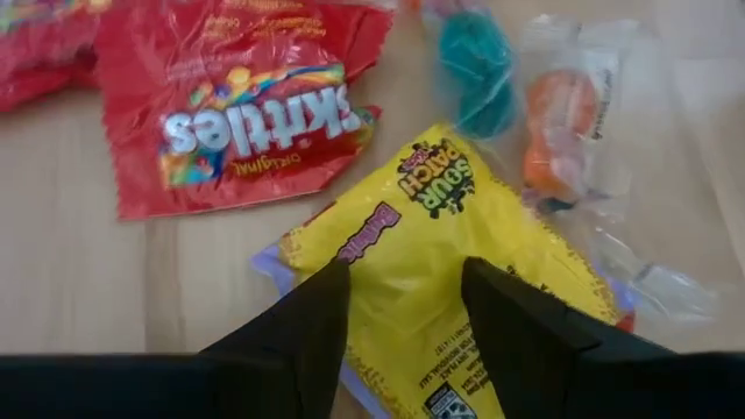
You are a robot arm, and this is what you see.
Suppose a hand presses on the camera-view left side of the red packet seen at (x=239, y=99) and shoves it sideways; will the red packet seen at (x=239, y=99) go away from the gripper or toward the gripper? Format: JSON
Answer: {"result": "toward the gripper"}
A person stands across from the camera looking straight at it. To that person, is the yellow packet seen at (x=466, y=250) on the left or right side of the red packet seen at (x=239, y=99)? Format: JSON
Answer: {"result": "left"}
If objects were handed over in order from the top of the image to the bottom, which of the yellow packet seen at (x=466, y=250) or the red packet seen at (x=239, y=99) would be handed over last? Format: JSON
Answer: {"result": "the yellow packet"}
